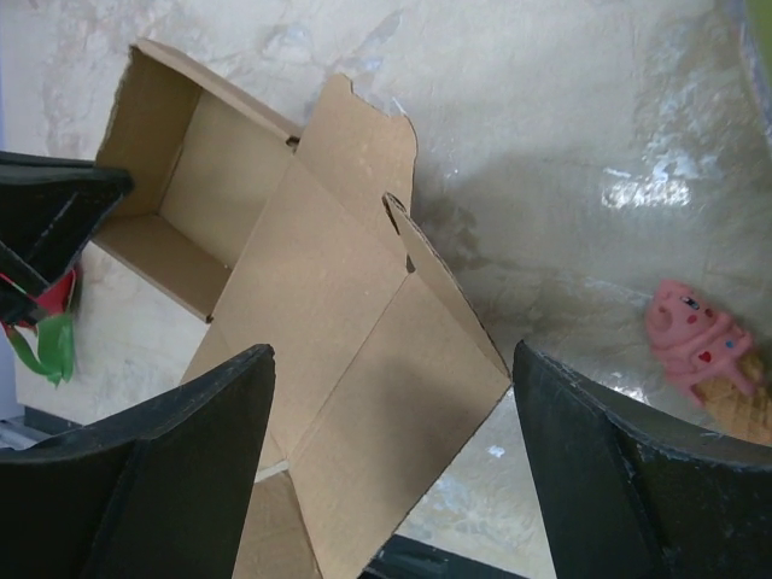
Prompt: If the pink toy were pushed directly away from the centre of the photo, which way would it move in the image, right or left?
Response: right

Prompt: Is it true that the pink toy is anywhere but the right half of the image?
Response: no

